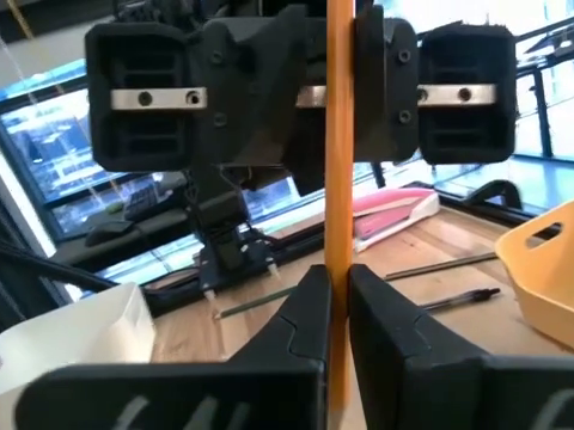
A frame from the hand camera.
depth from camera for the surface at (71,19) 286.2 cm
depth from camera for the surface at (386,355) 6.5 cm
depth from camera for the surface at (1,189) 295.3 cm
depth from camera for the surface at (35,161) 311.8 cm
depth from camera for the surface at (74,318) 55.6 cm
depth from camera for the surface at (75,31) 288.8 cm
